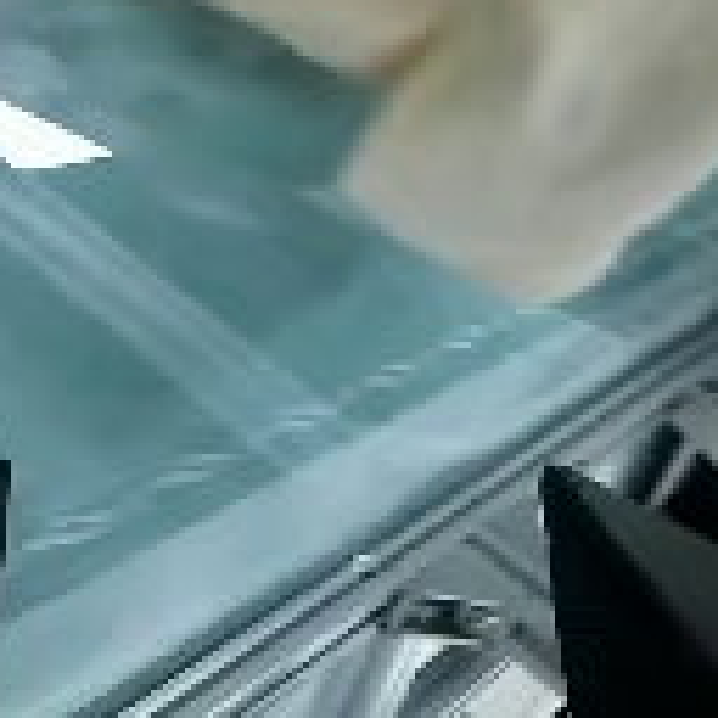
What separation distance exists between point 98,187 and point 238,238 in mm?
44

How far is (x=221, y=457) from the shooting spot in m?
0.295

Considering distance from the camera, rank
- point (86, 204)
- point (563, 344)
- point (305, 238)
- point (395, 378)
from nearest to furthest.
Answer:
point (86, 204), point (305, 238), point (395, 378), point (563, 344)

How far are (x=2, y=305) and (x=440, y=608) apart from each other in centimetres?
26.4

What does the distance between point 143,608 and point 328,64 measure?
0.436ft

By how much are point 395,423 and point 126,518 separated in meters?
0.105

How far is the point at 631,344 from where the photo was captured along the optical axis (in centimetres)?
50.0

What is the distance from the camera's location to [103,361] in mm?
241

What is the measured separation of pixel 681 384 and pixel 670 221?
0.375ft

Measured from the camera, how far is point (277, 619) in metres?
0.369

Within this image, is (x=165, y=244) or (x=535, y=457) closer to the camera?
(x=165, y=244)

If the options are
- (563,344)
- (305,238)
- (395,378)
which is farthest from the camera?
(563,344)

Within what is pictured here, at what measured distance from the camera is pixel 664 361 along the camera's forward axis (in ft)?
1.795

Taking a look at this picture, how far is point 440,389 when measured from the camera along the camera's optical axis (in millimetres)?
376

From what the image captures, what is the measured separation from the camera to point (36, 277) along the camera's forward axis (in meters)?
0.214

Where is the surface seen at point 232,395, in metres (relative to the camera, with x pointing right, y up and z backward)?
(-0.027, -0.008, -0.285)

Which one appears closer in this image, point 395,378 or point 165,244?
point 165,244

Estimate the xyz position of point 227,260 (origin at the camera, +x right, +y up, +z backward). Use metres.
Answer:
(-0.025, 0.019, -0.255)

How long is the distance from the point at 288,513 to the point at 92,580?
0.234ft

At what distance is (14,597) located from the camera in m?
0.260

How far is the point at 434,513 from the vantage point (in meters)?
0.427

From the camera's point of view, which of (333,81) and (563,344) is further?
(563,344)

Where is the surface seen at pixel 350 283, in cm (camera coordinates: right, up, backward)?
(-0.2, 1.7, -29.8)
